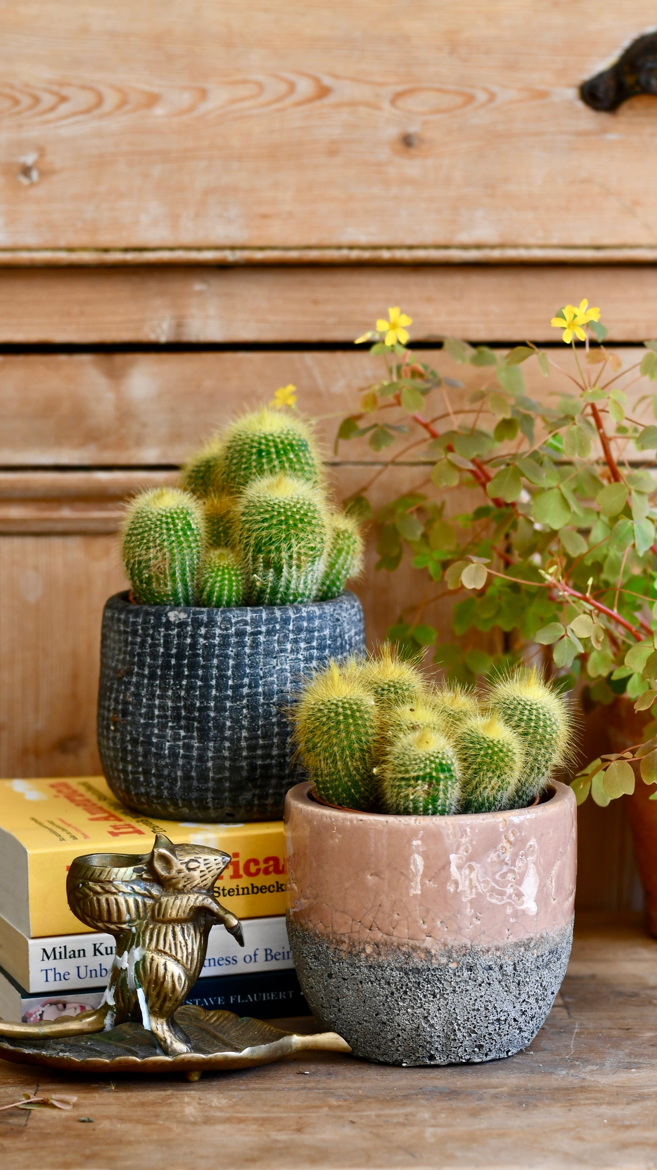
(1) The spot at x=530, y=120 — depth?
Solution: 32.3in
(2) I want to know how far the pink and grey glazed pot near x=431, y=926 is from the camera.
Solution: 23.8in
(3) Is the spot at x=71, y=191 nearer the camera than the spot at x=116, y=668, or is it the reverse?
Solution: The spot at x=116, y=668
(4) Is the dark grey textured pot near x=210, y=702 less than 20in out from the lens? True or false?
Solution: False
